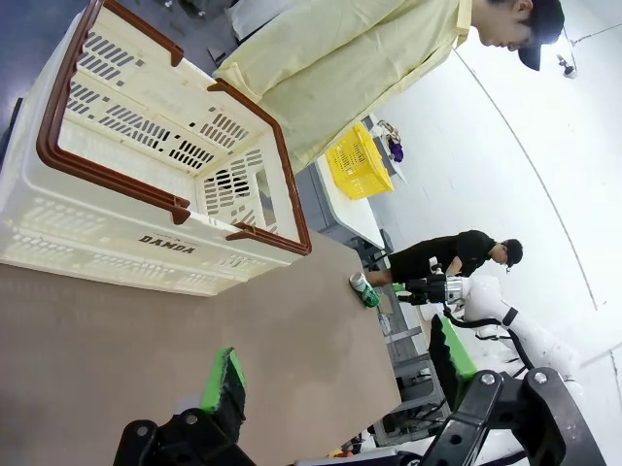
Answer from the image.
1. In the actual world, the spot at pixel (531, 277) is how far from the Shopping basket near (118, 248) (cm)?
About 407.0 centimeters.
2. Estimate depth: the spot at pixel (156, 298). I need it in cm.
About 47.4 centimeters.
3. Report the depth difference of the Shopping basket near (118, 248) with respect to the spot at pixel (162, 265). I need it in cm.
About -7.0 centimeters.
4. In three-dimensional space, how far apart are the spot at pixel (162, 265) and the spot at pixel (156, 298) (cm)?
About 9.1 centimeters.
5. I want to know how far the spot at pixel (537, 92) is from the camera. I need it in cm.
About 357.4 centimeters.
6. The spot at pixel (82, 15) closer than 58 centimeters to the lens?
Yes.
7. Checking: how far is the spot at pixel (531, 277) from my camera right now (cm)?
About 338.7 centimeters.
